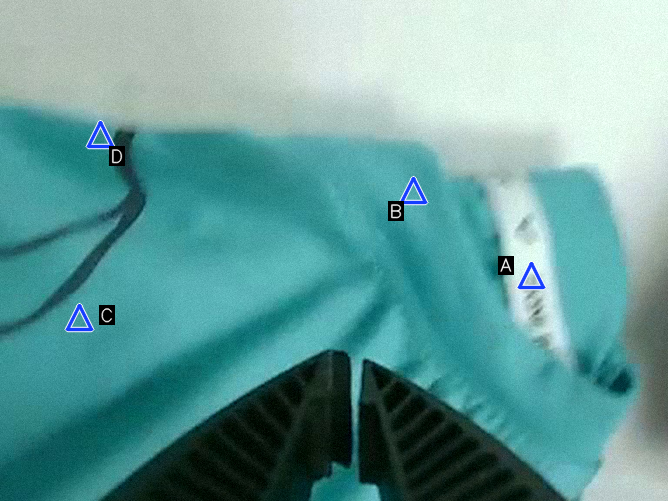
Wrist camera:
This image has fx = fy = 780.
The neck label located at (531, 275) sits 17.5 cm from the camera.
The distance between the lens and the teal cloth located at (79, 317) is 18.6 cm.
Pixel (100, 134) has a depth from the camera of 18.3 cm.
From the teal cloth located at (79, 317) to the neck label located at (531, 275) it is 10.4 cm.
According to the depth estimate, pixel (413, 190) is 17.6 cm from the camera.
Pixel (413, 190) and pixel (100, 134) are 7.2 cm apart.
